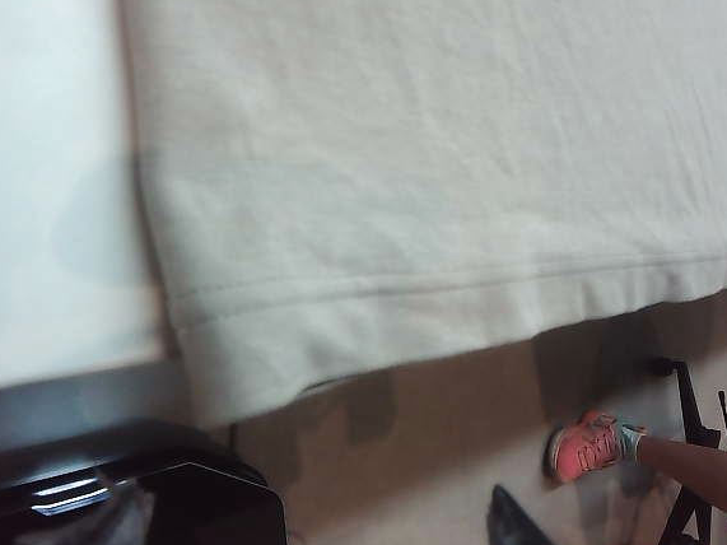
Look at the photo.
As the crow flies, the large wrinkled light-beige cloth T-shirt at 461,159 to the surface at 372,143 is 37mm.
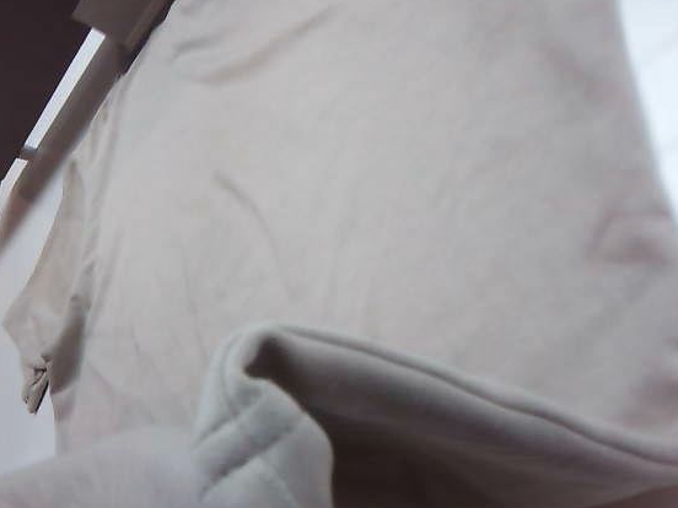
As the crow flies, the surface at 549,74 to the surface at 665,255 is 82mm.
